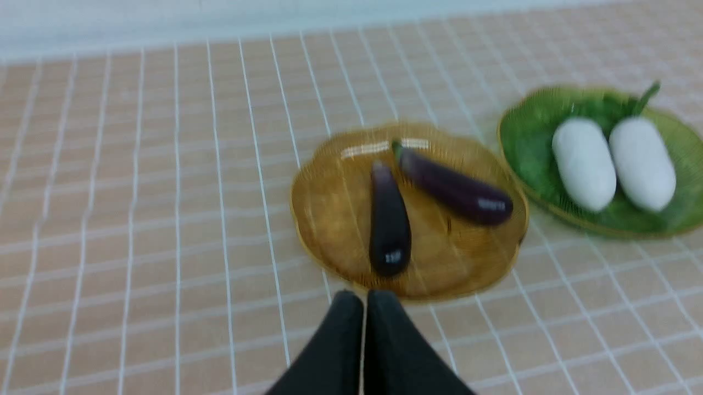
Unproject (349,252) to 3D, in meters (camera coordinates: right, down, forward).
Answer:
(-0.005, 0.051, 0.516)

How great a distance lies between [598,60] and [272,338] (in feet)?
2.192

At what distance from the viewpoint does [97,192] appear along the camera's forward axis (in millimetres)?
566

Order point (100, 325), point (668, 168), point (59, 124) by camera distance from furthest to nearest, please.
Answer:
point (59, 124)
point (668, 168)
point (100, 325)

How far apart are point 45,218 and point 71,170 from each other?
0.071 m

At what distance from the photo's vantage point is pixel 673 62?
79.5cm

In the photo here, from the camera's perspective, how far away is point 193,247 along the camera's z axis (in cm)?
52.0

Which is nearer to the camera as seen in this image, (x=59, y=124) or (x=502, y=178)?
(x=502, y=178)

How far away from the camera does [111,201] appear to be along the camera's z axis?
558 millimetres

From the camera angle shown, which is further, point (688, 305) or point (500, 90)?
point (500, 90)

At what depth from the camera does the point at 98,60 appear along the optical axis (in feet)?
2.395

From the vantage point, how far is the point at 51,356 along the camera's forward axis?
44.0 cm

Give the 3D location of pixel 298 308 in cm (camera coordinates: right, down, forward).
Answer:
(-5.3, 10.0, 47.5)

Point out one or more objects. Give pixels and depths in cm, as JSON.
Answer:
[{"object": "amber plate", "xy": [330, 209], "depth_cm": 55.1}]

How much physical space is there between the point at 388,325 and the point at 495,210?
1.401 feet

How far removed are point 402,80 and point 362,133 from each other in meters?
0.187

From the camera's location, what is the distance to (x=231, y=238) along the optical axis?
1.732 feet

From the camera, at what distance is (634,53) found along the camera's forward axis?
31.74 inches
